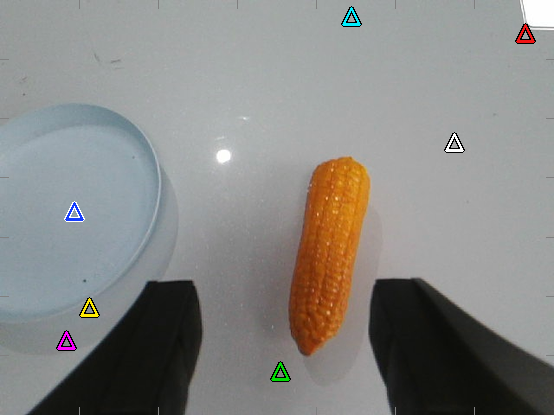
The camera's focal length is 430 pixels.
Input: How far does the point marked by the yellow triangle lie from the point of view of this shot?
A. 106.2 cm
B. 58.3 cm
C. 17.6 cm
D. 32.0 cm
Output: D
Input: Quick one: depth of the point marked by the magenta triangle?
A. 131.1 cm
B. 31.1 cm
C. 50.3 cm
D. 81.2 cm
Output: B
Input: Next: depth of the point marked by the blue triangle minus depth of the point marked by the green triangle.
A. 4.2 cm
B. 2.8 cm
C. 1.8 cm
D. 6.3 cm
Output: D
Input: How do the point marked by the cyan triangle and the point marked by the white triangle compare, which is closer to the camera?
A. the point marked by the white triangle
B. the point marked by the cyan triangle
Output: A
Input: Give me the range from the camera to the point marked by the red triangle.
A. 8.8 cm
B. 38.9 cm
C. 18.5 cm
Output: B
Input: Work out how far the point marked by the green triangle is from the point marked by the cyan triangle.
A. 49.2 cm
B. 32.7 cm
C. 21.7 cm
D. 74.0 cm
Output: B
